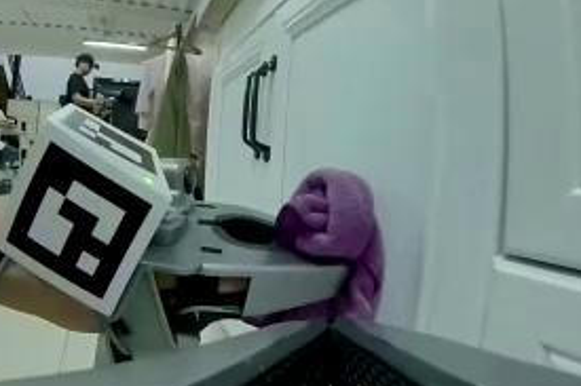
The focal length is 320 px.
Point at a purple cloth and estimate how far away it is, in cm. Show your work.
Location: (330, 220)
Endpoints: (279, 244), (380, 246)
Apparent size = √((380 - 279)² + (246 - 244)²) = 101 px
Real size ≈ 6.3 cm
Depth = focal length × real size / apparent size = 320 × 6.3 / 101 = 20.0 cm
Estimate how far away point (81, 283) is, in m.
0.113
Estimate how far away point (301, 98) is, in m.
0.309
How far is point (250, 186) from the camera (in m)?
0.420
